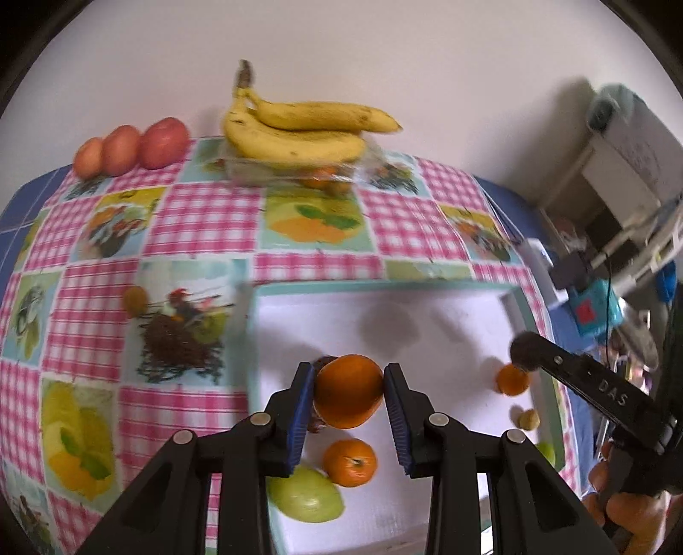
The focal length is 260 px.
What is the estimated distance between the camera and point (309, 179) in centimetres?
25.9

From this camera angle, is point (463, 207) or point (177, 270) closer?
point (177, 270)

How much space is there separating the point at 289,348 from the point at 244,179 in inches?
7.58

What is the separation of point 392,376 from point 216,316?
0.528 ft

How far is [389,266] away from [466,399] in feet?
0.491

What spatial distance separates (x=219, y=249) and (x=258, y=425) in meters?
0.199

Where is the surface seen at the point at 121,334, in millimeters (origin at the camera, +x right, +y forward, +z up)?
(-196, 165, -30)

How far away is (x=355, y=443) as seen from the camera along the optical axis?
0.508 feet

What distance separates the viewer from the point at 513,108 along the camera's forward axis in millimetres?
314

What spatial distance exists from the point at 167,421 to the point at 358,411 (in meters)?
0.152

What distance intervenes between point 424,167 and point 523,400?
1.260ft

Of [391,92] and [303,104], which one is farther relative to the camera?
[391,92]

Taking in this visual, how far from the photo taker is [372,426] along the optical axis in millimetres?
184

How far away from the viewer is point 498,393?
0.729 ft

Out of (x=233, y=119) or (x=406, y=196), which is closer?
(x=233, y=119)

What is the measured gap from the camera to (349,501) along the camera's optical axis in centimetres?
15.2

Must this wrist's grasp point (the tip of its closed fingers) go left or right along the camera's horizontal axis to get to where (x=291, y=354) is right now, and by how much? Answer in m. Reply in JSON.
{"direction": "left", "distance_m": 0.042}

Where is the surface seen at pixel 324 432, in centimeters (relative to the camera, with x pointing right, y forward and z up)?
(-1.6, 17.4, -9.7)

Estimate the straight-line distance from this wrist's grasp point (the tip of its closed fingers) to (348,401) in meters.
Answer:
0.025

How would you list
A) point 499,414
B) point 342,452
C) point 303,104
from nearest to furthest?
point 342,452
point 499,414
point 303,104

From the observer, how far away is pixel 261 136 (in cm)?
21.8

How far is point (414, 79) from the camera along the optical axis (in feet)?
0.939

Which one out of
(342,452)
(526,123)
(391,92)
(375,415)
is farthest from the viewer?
(526,123)

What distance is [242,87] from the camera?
20.2 centimetres

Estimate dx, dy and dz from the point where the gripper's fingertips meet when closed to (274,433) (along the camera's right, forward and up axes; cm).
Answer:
(-2.1, -6.1, -0.5)

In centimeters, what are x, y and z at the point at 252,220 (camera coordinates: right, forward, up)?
(-9.5, 24.7, 8.1)

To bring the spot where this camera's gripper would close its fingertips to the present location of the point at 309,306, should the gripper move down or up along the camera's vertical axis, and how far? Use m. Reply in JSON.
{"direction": "up", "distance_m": 0.030}
